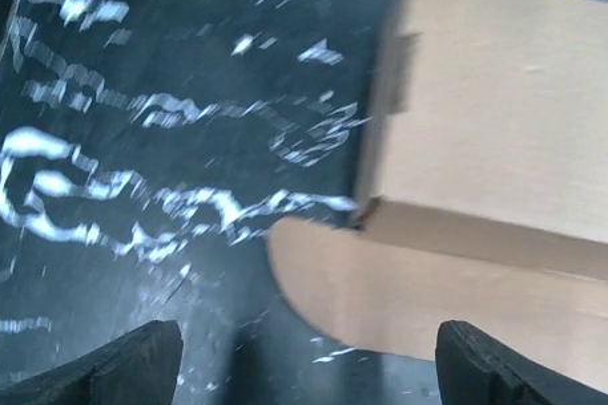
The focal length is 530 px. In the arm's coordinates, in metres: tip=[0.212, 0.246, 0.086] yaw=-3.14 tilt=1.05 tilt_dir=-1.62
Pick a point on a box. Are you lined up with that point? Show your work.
Box: at (558, 182)
Where the gripper would land if lowered vertically: (294, 342)
Gap right in the picture ≈ 0.088 m
Gap up in the picture ≈ 0.053 m
Picture right, in the arm's axes = (cos(yaw), sin(yaw)) = (cos(-3.14), sin(-3.14)) = (-1.000, -0.002)
Picture up, in the arm's axes = (-sin(yaw), cos(yaw)) = (0.002, -1.000)
Move = gap right × picture right + gap up × picture up = 0.088 × (-1.000, -0.002) + 0.053 × (0.002, -1.000) = (-0.088, -0.053) m
New position = tip + move = (0.212, 0.246) + (-0.088, -0.053) = (0.124, 0.193) m
Length of the move = √((-0.088)² + (-0.053)²) = 0.103 m
Lined up (within 0.02 m)? 0.103 ≥ 0.02, so no
